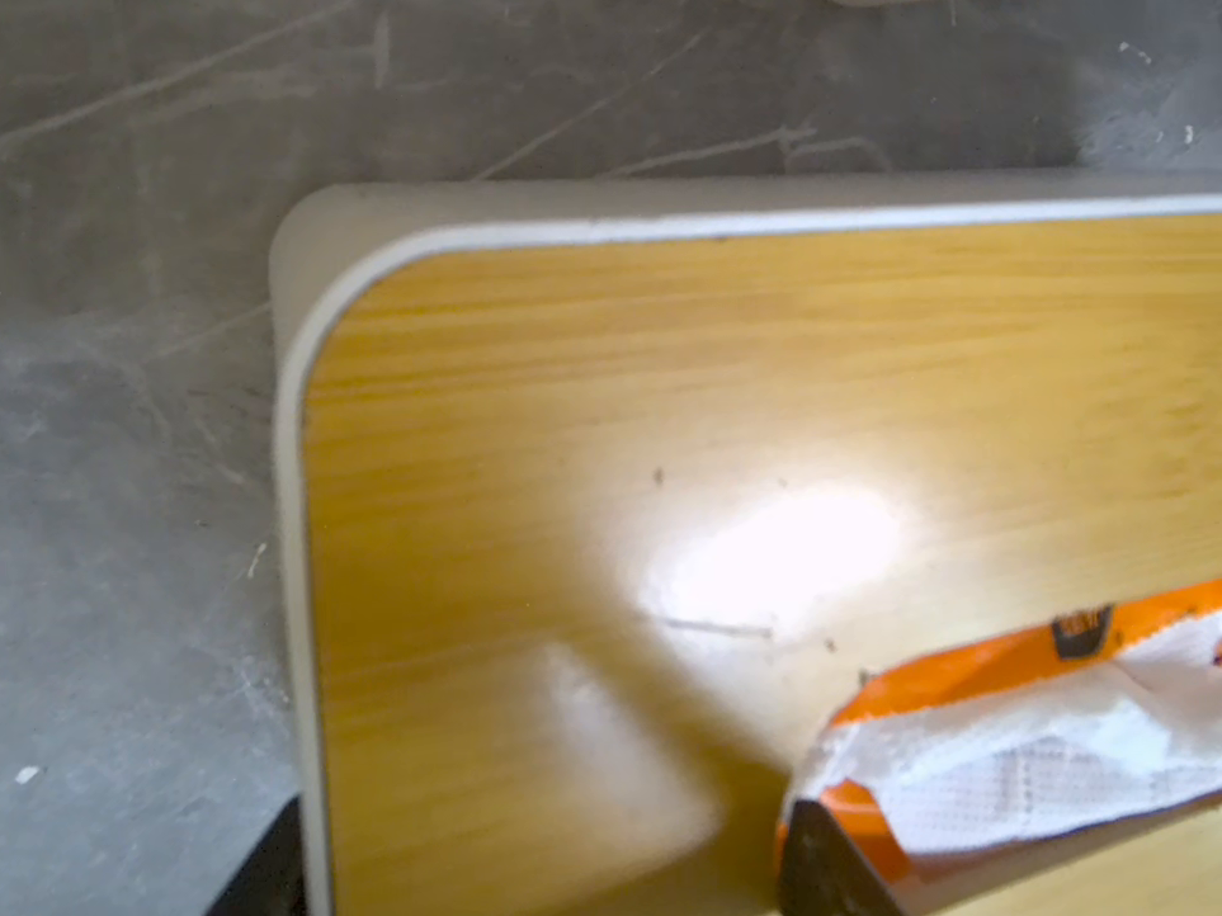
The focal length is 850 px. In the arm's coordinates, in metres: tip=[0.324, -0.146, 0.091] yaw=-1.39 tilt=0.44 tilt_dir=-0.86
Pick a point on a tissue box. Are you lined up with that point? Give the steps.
Tissue box: pixel (768, 363)
Going straight down, the gripper lands at: (542, 845)
Gap right in the image: about 0.019 m
Gap up in the image: about 0.053 m
Image right, in the arm's axes = (cos(yaw), sin(yaw)) = (cos(-1.39), sin(-1.39)) = (0.180, -0.984)
Image up, in the arm's axes = (-sin(yaw), cos(yaw)) = (0.984, 0.180)
Move = gap right * image right + gap up * image up = 0.019 * (0.180, -0.984) + 0.053 * (0.984, 0.180) = (0.056, -0.009) m
New position = tip + move = (0.324, -0.146) + (0.056, -0.009) = (0.380, -0.155) m
Distance to move = sqrt(0.056^2 + (-0.009)^2) = 0.057 m
Lined up (within 0.02 m)? 0.057 >= 0.02, so no
